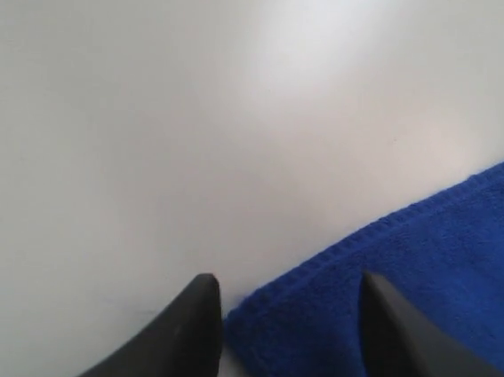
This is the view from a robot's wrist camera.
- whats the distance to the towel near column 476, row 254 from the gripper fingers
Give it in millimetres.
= 84
